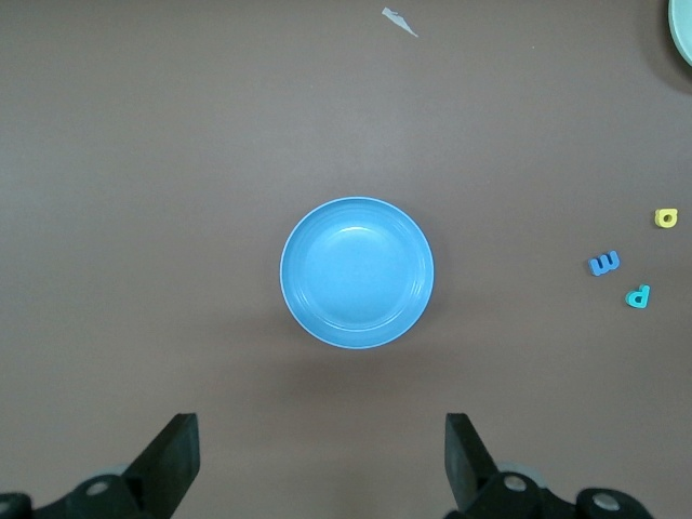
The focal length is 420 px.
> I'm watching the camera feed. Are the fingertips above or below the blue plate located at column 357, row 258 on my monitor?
below
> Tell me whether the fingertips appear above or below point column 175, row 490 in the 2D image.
above
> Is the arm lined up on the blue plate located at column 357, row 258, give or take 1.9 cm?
no
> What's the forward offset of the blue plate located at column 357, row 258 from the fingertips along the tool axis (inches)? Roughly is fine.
16 in
